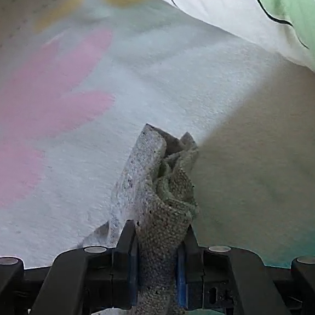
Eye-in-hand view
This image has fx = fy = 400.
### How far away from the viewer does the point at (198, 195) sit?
About 0.25 m

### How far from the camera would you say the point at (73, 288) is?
About 0.08 m

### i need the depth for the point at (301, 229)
About 0.20 m

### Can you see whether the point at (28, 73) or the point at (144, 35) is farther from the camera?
The point at (28, 73)

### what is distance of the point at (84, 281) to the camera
About 0.08 m

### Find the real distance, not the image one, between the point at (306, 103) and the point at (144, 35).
About 0.18 m

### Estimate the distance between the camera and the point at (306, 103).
About 0.24 m

